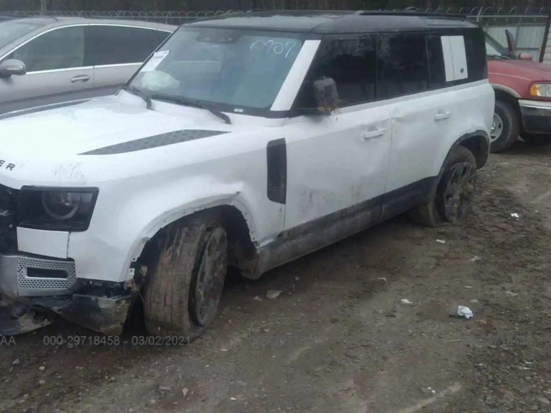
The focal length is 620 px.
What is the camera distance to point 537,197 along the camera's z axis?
749 centimetres

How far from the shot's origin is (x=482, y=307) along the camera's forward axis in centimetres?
459

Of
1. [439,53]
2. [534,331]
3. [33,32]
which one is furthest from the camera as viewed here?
[33,32]

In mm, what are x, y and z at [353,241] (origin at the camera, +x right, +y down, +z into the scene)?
(709, 317, 5682)

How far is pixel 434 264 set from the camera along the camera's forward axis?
5307 millimetres

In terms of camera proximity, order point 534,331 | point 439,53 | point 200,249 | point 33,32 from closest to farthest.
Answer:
point 200,249 → point 534,331 → point 439,53 → point 33,32

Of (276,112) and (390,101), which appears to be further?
(390,101)

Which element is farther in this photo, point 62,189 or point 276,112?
point 276,112

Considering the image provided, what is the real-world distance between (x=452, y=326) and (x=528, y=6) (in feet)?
77.8

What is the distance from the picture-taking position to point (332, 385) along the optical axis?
3.48m

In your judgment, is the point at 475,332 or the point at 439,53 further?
the point at 439,53

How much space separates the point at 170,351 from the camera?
363 centimetres

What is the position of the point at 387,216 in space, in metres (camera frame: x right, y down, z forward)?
(0.93, 0.09, 5.22)

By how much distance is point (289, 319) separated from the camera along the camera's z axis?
4175 millimetres

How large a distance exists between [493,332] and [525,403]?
2.65 ft

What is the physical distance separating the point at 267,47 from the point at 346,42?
1.98ft

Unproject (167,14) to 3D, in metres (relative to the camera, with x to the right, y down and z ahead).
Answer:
(-3.87, -6.89, 21.69)

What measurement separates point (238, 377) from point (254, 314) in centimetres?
77

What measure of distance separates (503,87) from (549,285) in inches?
217

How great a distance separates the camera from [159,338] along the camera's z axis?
11.9 ft

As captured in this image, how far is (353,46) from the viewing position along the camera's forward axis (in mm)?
4574

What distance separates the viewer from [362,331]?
411 centimetres

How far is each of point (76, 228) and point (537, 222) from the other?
5.11m
